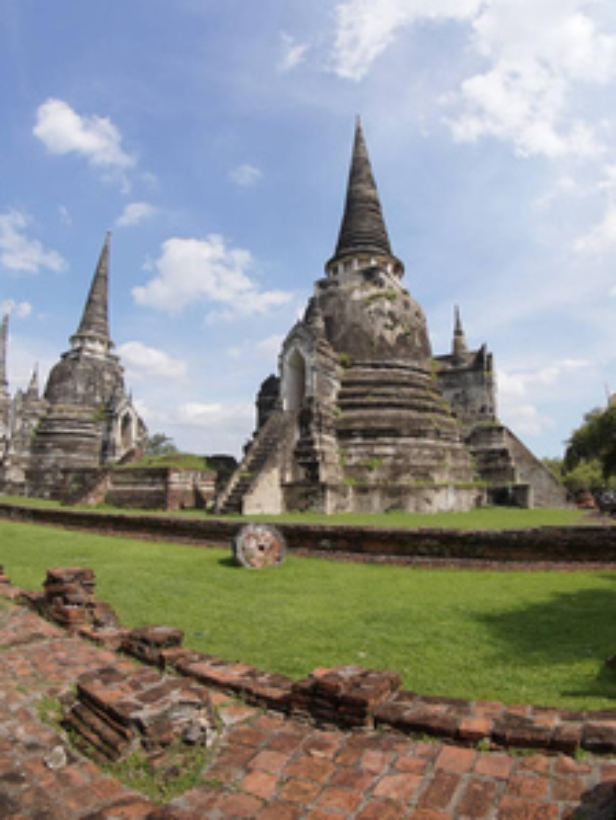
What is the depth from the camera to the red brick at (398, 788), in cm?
284.7
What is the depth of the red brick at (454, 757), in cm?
304.9
